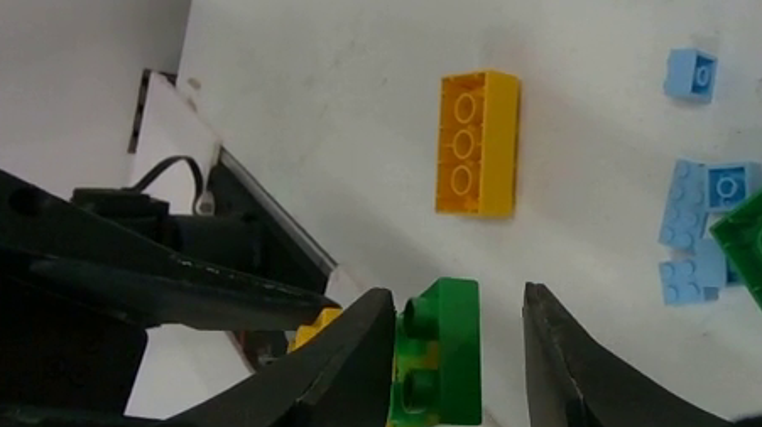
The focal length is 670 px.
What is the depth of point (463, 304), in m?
0.145
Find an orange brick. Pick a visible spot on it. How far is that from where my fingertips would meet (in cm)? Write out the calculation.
Where the fingertips would meet: pixel (457, 300), depth ≈ 14.9 cm
Orange brick: pixel (478, 140), depth ≈ 29.3 cm
Forward = object depth - fingertip depth = 29.3 - 14.9 = 14.4 cm
Right of the fingertips ≈ 0.4 cm
Down from the fingertips ≈ -5.1 cm
Distance = √(forward² + right² + down²) = √(14.4² + 0.4² + (-5.1)²) = 15.3 cm
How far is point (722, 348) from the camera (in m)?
0.229
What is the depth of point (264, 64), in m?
0.489
